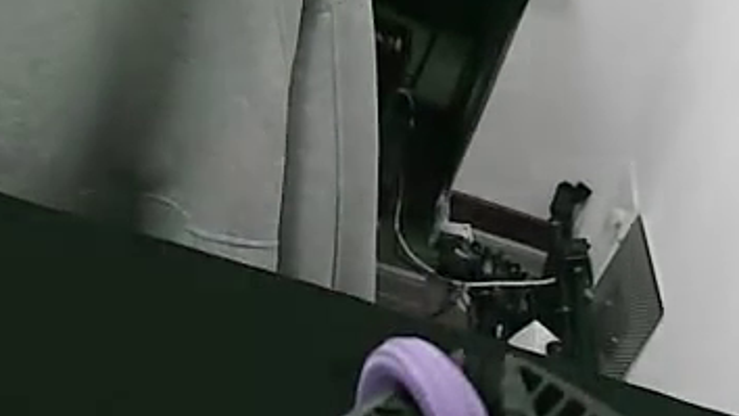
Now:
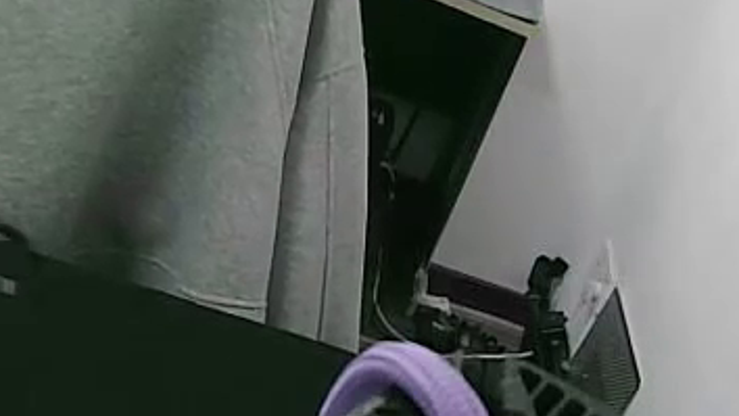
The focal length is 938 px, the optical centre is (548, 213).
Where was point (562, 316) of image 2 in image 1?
[585, 243]
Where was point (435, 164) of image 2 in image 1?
[454, 89]
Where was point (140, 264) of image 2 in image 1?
[150, 204]
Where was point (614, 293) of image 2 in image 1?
[637, 220]
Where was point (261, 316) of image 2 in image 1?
[274, 256]
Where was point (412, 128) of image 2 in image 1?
[430, 52]
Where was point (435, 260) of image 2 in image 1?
[456, 187]
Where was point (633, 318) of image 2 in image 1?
[656, 246]
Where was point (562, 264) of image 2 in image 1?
[584, 190]
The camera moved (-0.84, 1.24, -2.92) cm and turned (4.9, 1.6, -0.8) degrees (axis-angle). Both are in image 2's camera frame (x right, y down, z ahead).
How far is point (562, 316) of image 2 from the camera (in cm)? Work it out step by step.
Match in image 1: (585, 243)
Lens distortion: small
Corrected for the turn = (585, 243) rotated by (-4.9, -1.6, 0.8) degrees = (558, 324)
Shift in y = 324 - 316 = 8 px, too small to triangulate
Depth by eye ≈ 189.1 cm
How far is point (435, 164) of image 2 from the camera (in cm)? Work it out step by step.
Match in image 1: (454, 89)
Lens distortion: small
Corrected for the turn = (454, 89) rotated by (-4.9, -1.6, 0.8) degrees = (429, 168)
Shift in x = 429 - 435 = -6 px, too small to triangulate
Depth by eye ≈ 208.1 cm
